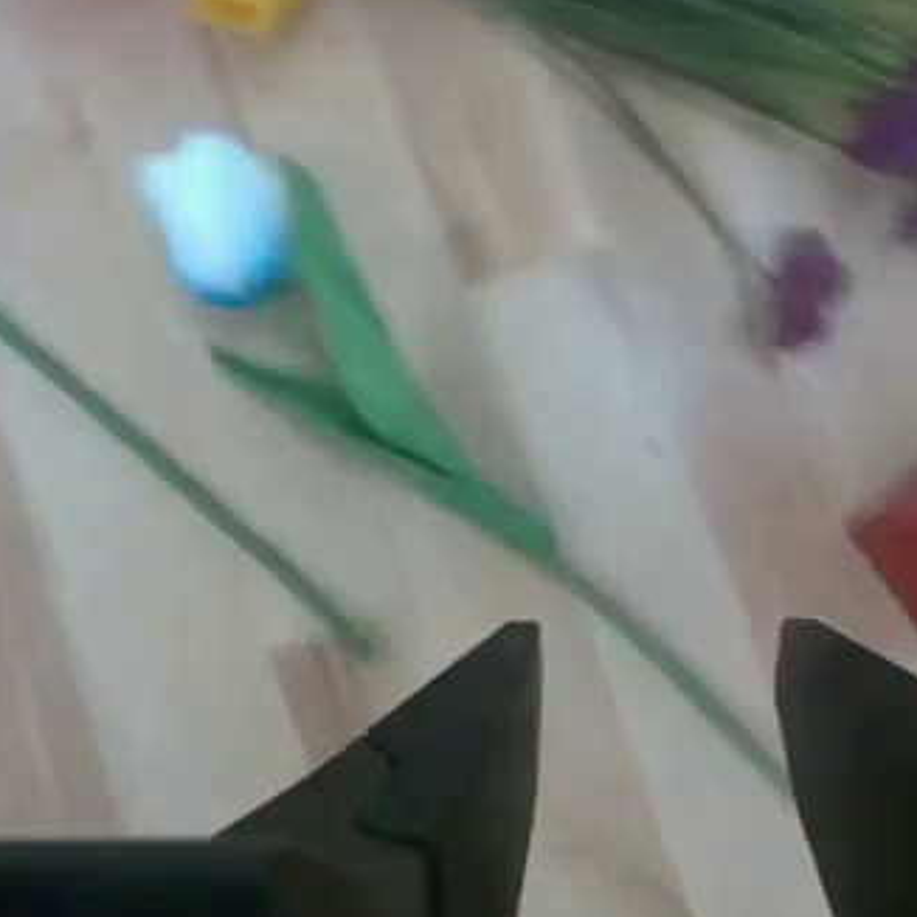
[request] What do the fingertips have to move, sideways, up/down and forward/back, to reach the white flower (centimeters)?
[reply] 10.5 centimeters to the left, 4.8 centimeters up and 15.2 centimeters forward in the hand's frame.
